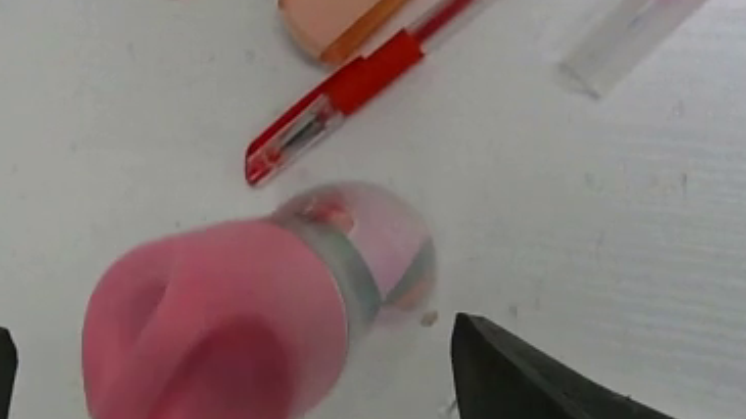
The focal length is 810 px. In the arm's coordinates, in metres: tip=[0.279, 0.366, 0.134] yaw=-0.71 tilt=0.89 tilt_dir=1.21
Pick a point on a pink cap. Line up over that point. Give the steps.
Pink cap: at (217, 340)
Where the gripper would land: (231, 339)
Error right in the image ≈ 0.008 m
Error up in the image ≈ 0.004 m
Image right, in the arm's axes = (cos(yaw), sin(yaw)) = (cos(-0.71), sin(-0.71)) = (0.758, -0.652)
Image up, in the arm's axes = (-sin(yaw), cos(yaw)) = (0.652, 0.758)
Move = error right · image right + error up · image up = 0.008 · (0.758, -0.652) + 0.004 · (0.652, 0.758) = (0.009, -0.002) m
New position = tip + move = (0.279, 0.366) + (0.009, -0.002) = (0.288, 0.364) m
Length of the move = √(0.009² + (-0.002)²) = 0.009 m
Lined up before moving (within 0.02 m)? 0.009 < 0.02, so yes
